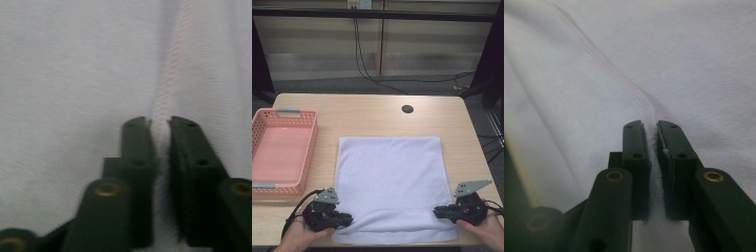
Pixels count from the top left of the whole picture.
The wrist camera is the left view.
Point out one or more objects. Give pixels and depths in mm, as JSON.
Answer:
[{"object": "towel", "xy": [45, 62], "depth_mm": 113}]

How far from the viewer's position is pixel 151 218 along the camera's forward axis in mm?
78

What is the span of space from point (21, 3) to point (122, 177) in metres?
0.087

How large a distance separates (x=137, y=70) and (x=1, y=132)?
61mm

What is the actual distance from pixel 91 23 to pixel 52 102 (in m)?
0.045

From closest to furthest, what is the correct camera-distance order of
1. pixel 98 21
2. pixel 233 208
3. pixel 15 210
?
pixel 233 208 < pixel 15 210 < pixel 98 21

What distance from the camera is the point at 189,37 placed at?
0.139 meters

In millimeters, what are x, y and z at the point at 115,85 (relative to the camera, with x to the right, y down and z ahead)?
(-4, -17, 121)

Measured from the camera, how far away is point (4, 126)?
9.7cm

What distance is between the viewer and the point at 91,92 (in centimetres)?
11.5

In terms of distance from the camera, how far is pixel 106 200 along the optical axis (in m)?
0.066

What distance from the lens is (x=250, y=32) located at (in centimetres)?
16.2

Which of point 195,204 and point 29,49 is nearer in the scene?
point 195,204

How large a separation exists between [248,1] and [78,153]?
137 mm

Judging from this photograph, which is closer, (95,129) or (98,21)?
(95,129)

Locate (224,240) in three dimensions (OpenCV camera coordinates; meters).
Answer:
(0.022, 0.026, 0.067)

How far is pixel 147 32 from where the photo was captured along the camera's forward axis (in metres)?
0.141

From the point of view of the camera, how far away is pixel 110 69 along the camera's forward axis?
12.4 centimetres
